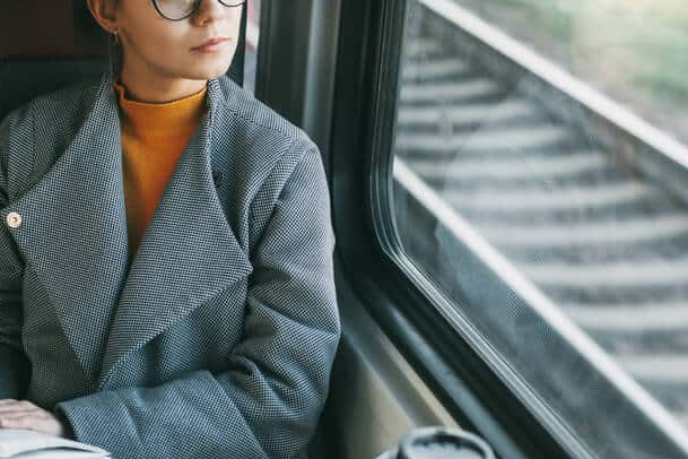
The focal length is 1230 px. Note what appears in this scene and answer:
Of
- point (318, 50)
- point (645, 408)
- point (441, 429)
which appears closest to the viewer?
point (441, 429)

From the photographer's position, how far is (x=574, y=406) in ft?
5.69

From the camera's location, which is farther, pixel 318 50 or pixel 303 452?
pixel 318 50

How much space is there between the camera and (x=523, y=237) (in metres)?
2.03

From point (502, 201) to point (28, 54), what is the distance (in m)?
0.85

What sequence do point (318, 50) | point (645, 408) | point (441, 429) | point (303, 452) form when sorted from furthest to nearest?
point (318, 50) > point (303, 452) > point (645, 408) > point (441, 429)

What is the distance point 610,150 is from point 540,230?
0.22 m

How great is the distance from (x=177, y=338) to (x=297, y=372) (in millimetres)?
198

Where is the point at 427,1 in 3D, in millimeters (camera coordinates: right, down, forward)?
(148, -405, 2197)

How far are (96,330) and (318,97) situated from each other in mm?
690

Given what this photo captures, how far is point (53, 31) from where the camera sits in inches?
80.9

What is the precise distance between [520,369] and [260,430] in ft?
1.30

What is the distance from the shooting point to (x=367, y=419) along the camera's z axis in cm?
199

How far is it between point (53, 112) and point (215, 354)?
482 millimetres

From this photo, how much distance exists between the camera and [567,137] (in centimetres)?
190

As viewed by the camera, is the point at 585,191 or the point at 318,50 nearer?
the point at 585,191

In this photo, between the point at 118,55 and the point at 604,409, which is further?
the point at 118,55

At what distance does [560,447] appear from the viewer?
1620 mm

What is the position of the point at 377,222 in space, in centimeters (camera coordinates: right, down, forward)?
(6, -1, 229)

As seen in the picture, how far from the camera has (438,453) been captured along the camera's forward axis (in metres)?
1.18

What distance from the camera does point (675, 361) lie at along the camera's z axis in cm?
169

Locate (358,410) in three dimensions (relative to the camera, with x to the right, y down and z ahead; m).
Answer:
(0.02, 0.30, 2.03)

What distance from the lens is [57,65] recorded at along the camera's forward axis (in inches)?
82.4
